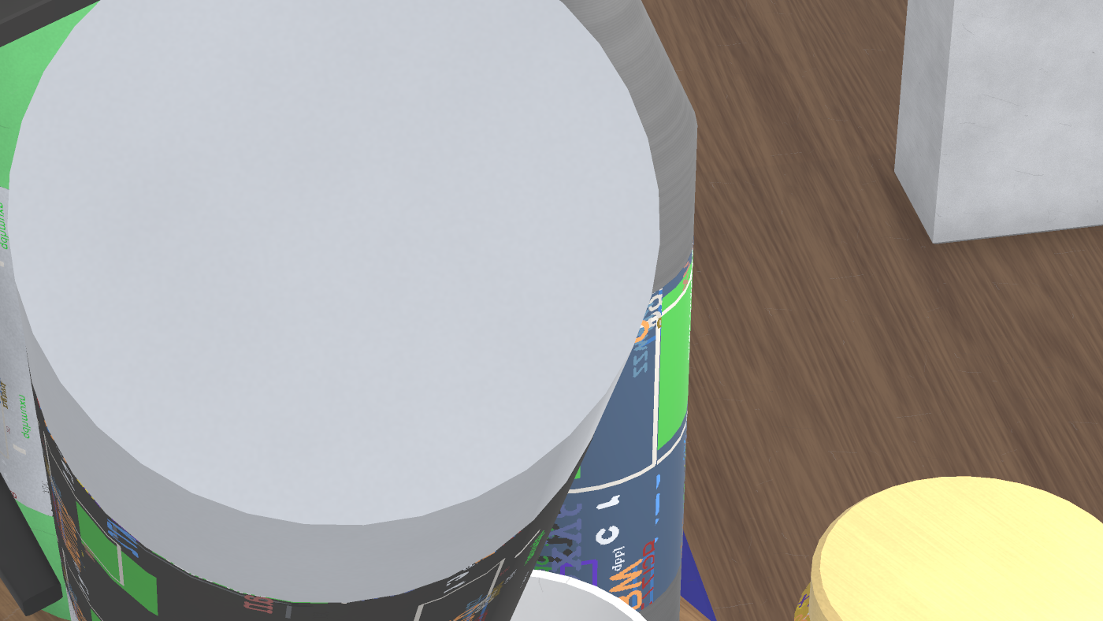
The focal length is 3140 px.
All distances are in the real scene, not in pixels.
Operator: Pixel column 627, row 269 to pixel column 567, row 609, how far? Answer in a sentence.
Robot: distance from pixel column 627, row 269 to pixel column 567, row 609 is roughly 48.1 cm
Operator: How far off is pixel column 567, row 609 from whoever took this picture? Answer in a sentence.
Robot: From the viewpoint of this photo, pixel column 567, row 609 is 84.1 cm away.
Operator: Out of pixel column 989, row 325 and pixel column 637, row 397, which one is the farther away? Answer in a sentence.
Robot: Between pixel column 989, row 325 and pixel column 637, row 397, the more distant from the lens is pixel column 989, row 325.
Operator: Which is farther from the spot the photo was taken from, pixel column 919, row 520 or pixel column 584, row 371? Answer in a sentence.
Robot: Of pixel column 919, row 520 and pixel column 584, row 371, the more remote from the camera is pixel column 919, row 520.
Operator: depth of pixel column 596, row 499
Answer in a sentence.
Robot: From the viewpoint of this photo, pixel column 596, row 499 is 86.6 cm away.
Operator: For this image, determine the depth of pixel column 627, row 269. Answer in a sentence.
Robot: The depth of pixel column 627, row 269 is 36.7 cm.
